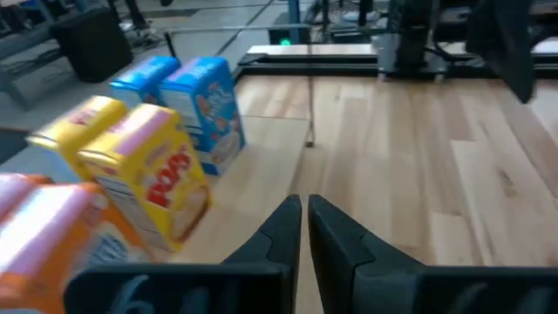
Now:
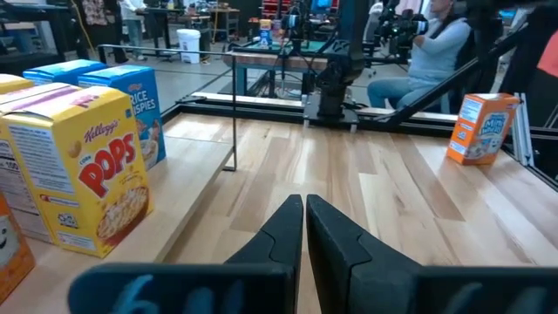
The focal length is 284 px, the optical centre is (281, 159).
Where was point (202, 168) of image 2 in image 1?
[285, 153]
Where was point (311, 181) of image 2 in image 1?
[396, 155]
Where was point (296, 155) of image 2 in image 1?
[375, 121]
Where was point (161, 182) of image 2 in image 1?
[249, 176]
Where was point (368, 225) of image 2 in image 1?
[469, 210]
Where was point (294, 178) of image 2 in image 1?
[376, 151]
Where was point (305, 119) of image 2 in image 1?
[381, 73]
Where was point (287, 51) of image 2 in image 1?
out of view
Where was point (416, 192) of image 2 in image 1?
[526, 163]
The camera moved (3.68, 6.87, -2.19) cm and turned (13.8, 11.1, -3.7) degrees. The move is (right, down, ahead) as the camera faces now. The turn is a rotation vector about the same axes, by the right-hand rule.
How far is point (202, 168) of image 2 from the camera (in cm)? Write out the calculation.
Same point in image 1: (285, 153)
Lens distortion: small
Without the rotation = (285, 153) rotated by (-13.8, -11.1, 3.7) degrees = (227, 222)
Shift in y = 222 - 168 = 54 px
Pixels from centre = 222 - 159 = 63 px
Depth = (focal length * move down - pixels from centre * move ahead) / shift = (284 * 6.87 - 63 * (-2.19)) / 54 = (1951.08 - (-137.97)) / 54 = 2089.05 / 54 = 38.7 cm
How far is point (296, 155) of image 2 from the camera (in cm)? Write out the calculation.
Same point in image 1: (375, 121)
Lens distortion: small
Without the rotation = (375, 121) rotated by (-13.8, -11.1, 3.7) degrees = (317, 194)
Shift in y = 194 - 155 = 39 px
Pixels from centre = 194 - 159 = 35 px
Depth = (focal length * move down - pixels from centre * move ahead) / shift = (284 * 6.87 - 35 * (-2.19)) / 39 = (1951.08 - (-76.65)) / 39 = 2027.73 / 39 = 52.0 cm
